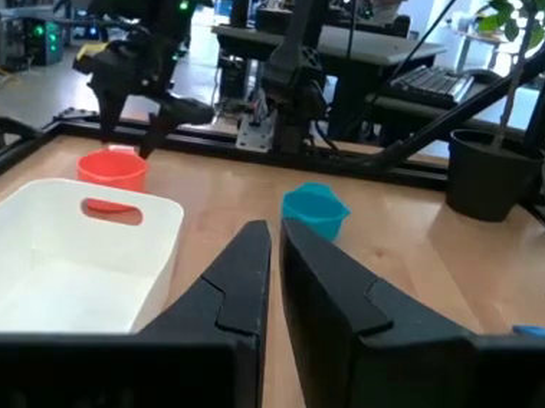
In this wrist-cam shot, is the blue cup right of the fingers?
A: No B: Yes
B
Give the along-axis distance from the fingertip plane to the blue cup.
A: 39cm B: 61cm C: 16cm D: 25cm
A
